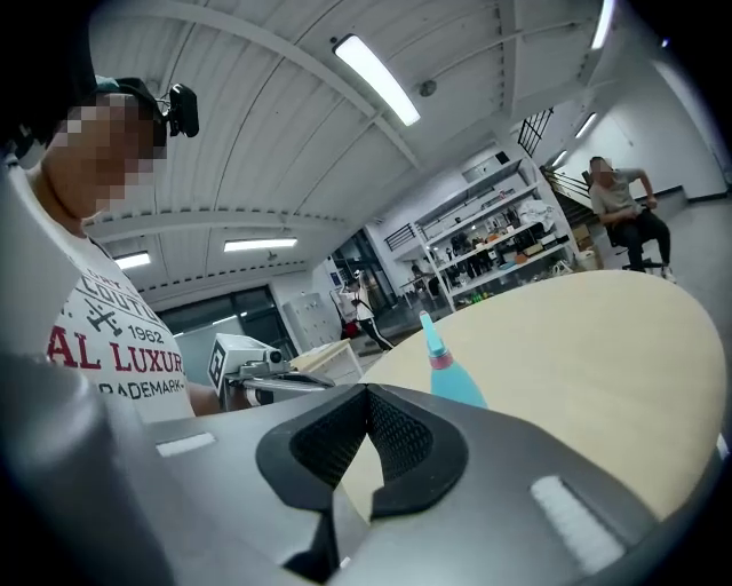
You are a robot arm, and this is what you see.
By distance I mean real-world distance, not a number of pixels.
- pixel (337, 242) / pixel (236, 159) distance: 2.82 metres
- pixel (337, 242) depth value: 3.98 metres
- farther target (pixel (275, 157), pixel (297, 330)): pixel (297, 330)
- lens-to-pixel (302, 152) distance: 1.60 metres
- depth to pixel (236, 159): 1.23 metres
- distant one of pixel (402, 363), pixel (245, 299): pixel (245, 299)
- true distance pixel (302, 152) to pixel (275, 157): 0.32 metres
